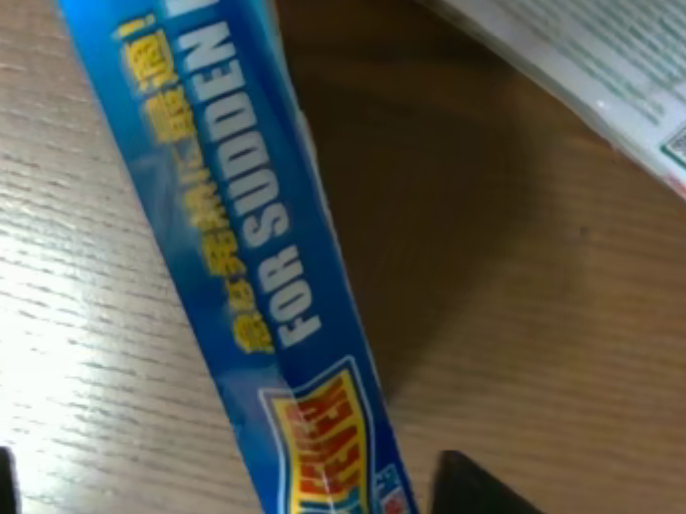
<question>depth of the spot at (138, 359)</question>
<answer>19.4 cm.</answer>
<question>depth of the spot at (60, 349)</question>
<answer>18.9 cm.</answer>
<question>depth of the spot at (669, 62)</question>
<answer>15.6 cm.</answer>
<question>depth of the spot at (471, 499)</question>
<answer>8.3 cm.</answer>
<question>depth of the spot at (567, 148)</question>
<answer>19.0 cm.</answer>
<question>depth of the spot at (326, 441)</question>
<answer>10.3 cm.</answer>
